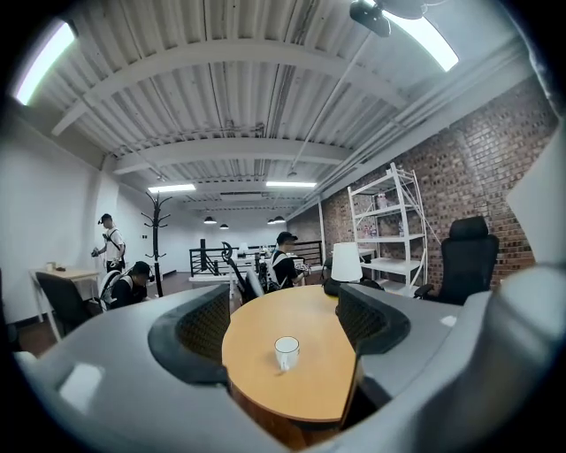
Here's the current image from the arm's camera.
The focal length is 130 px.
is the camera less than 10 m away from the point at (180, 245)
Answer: Yes.
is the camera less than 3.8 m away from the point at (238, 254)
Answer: Yes.
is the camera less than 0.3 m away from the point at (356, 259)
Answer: No.
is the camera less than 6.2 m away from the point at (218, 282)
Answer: Yes.
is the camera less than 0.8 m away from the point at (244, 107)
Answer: No.
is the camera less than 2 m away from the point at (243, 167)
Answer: No.
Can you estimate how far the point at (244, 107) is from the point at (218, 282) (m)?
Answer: 4.00 m.
